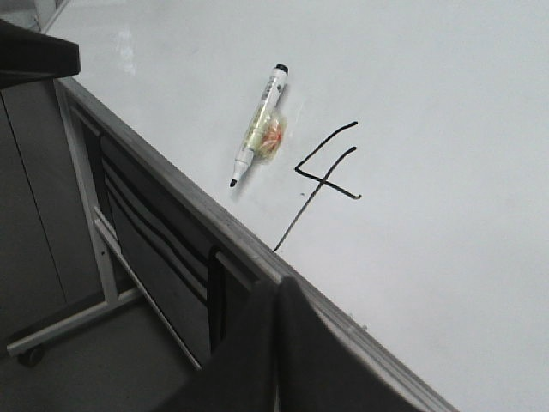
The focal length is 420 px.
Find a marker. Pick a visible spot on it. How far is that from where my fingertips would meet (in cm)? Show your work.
Where the fingertips would meet: at (280, 311), depth ≈ 11.7 cm
Marker: at (254, 135), depth ≈ 39.0 cm
Forward = object depth - fingertip depth = 39.0 - 11.7 = 27.3 cm
Right of the fingertips ≈ -2.3 cm
Down from the fingertips ≈ -8.9 cm
Total distance = sqrt(forward^2 + right^2 + down^2) = sqrt(27.3^2 + (-2.3)^2 + (-8.9)^2) = 28.8 cm
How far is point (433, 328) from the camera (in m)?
0.28
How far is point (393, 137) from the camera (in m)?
0.34
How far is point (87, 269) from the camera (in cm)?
121.4
